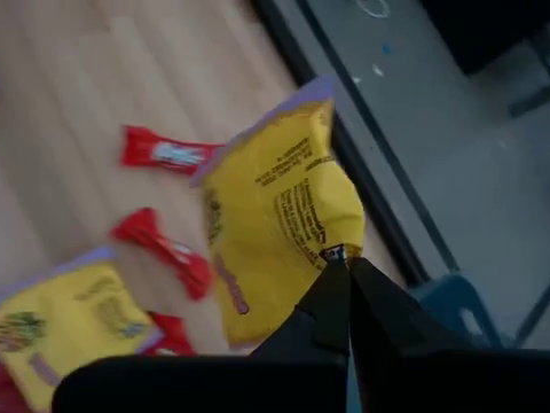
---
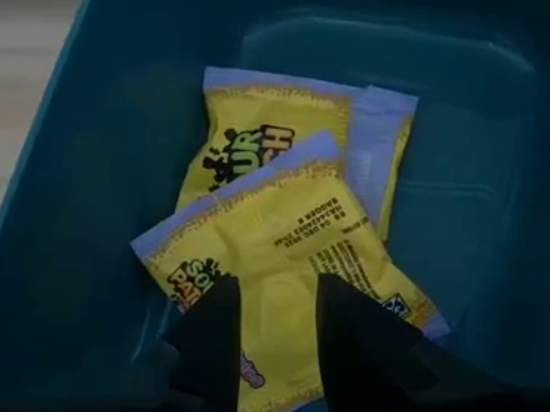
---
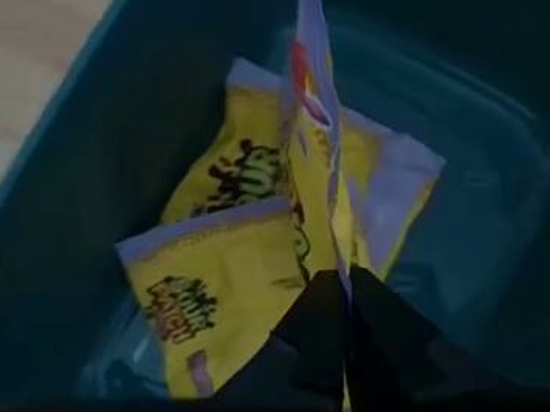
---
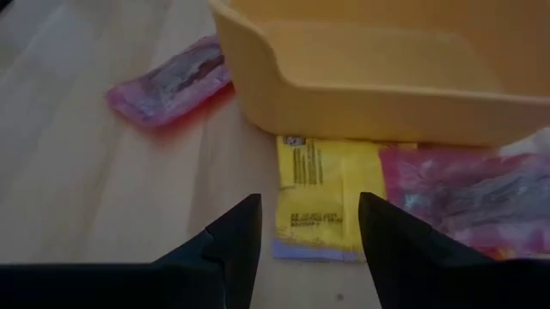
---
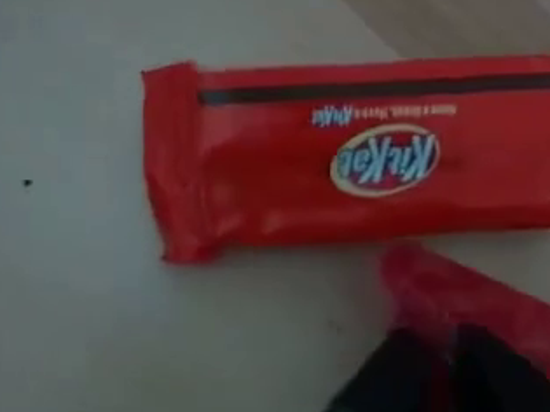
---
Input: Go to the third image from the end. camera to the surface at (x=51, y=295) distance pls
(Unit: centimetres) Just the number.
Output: 14.1
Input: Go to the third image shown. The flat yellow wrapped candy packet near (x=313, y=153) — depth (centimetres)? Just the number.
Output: 11.2
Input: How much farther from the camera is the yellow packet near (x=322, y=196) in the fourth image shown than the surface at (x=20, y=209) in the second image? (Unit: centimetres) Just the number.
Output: 2.1
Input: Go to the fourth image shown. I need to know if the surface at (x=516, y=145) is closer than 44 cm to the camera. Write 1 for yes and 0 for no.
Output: 1
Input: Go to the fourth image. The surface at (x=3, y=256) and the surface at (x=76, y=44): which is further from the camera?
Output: surface at (x=76, y=44)
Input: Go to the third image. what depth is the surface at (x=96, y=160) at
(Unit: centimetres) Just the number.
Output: 12.9
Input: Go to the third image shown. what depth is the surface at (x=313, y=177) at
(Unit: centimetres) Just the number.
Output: 11.3
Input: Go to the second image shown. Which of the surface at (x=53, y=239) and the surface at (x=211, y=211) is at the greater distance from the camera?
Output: surface at (x=211, y=211)
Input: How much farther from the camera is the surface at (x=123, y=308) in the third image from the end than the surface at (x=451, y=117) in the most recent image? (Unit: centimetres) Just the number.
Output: 8.5
